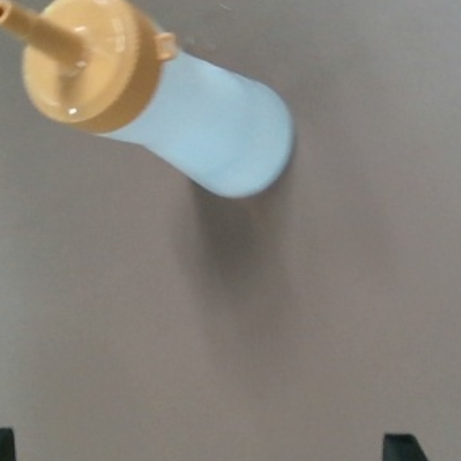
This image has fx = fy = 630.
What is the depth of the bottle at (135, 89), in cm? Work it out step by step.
Real size ≈ 4.5 cm
Edge pixels: (112, 137), (164, 32)
Size in the image = √((164 − 112)² + (137 − 32)²) = 117 px
Distance from the camera = focal length × real size / size in the image = 630 × 4.5 / 117 = 24.2 cm
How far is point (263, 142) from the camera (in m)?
0.335
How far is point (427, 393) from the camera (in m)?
0.323
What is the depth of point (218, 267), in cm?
37.7
